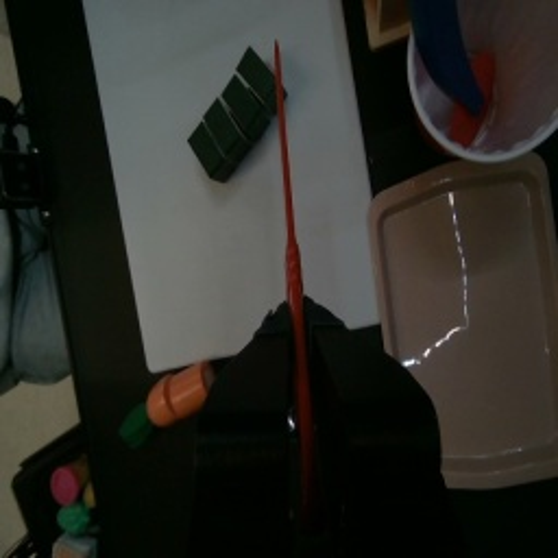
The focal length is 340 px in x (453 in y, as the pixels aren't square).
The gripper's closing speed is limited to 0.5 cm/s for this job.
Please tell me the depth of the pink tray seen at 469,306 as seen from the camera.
Approx. 31.1 cm.
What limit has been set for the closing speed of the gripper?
The closing speed is limited to 0.5 cm/s.
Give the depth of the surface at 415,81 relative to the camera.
Approx. 22.0 cm.
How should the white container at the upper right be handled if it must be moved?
It should be kept upright and moved slowly so that the items inside do not fall out.
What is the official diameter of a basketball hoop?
18 inches, or about 46 cm.
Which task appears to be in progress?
The gripper appears to be using a red knife-like tool to cut or separate a segmented dark green object on a white board.
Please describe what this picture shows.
A dark gripper holds a thin red implement above a dark table with a white board, dark green blocks, a shallow tray, a white container and an orange and green toy.
